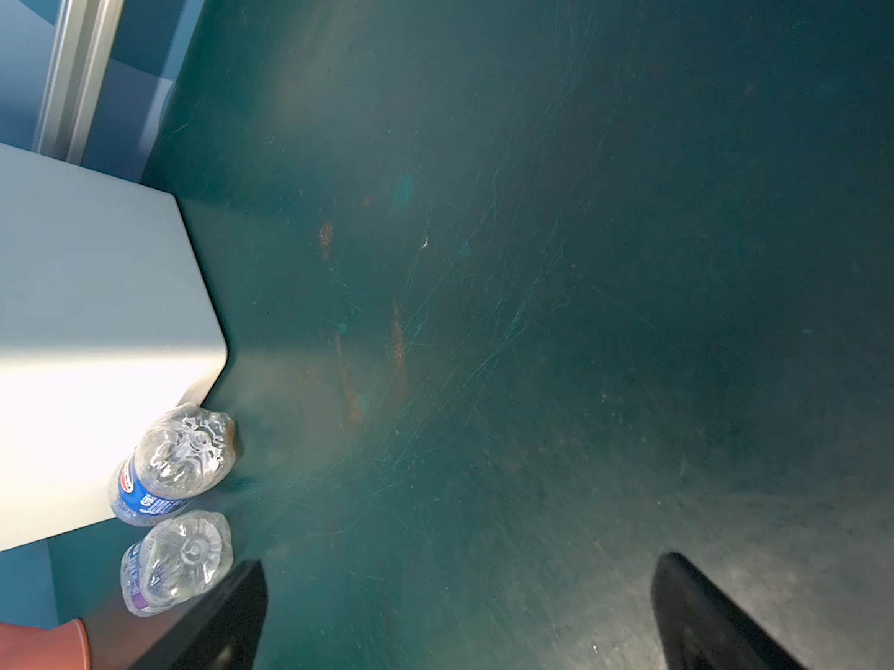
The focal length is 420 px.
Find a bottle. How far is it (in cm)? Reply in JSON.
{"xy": [184, 455], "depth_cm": 29.3}
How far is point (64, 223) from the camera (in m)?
0.31
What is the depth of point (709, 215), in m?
0.14
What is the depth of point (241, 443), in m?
0.33
